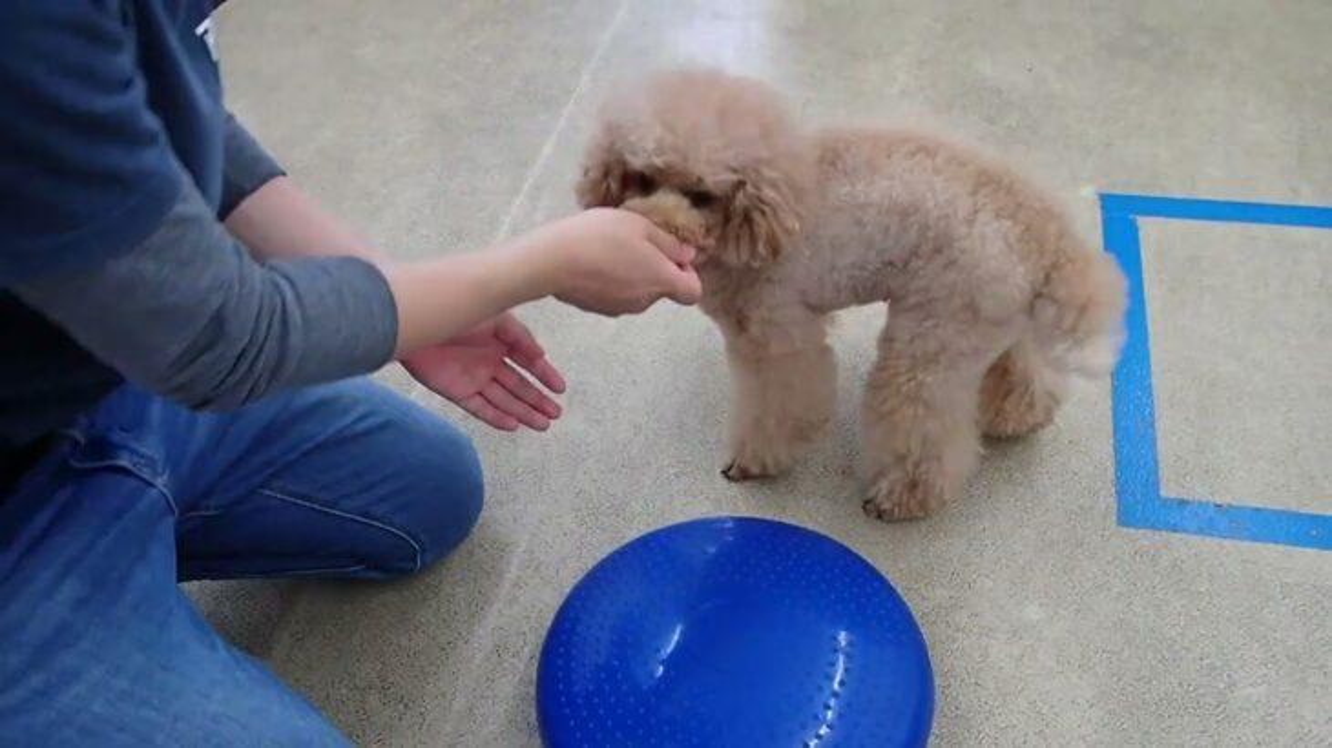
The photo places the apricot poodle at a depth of 1.5 m.
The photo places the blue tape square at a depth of 1.7 m.
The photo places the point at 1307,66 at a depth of 2.1 m.
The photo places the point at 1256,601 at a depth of 1.5 m.
